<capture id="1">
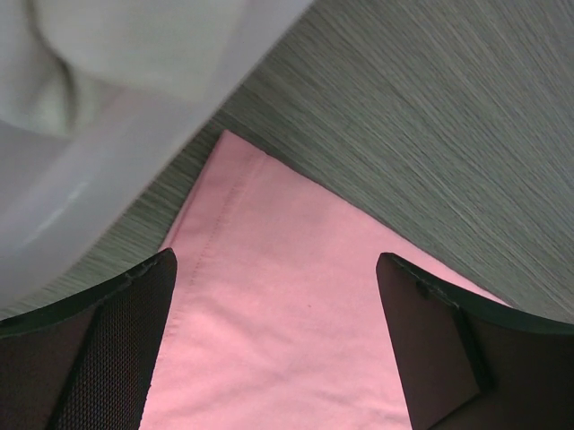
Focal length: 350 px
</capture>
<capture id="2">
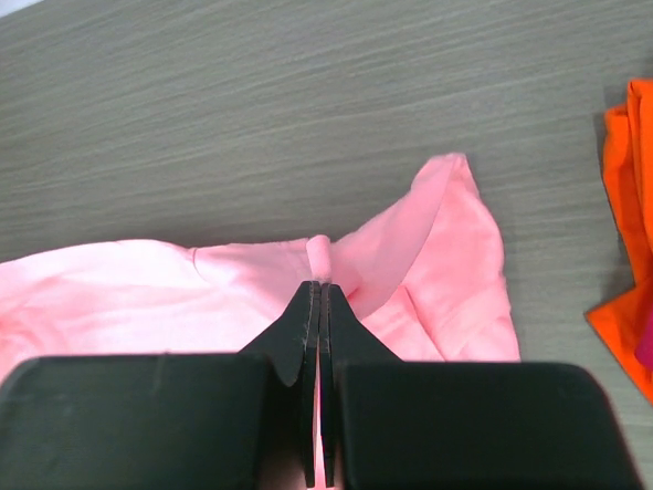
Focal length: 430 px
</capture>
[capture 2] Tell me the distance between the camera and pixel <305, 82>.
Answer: around 0.342 m
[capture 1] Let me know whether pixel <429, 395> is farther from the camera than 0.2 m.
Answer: no
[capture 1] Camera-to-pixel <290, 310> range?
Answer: around 0.213 m
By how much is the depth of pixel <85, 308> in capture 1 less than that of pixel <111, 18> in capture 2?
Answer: 0.346 m
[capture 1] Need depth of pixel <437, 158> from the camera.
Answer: around 0.225 m
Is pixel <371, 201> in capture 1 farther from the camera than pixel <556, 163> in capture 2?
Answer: no
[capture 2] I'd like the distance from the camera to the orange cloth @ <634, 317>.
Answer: around 0.241 m
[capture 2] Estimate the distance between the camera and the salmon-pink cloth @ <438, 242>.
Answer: around 0.287 m
